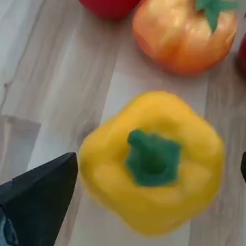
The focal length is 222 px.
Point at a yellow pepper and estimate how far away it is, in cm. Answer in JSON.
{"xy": [152, 161], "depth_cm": 9.9}
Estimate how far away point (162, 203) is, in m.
0.103
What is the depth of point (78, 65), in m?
0.189
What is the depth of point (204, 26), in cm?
14.9
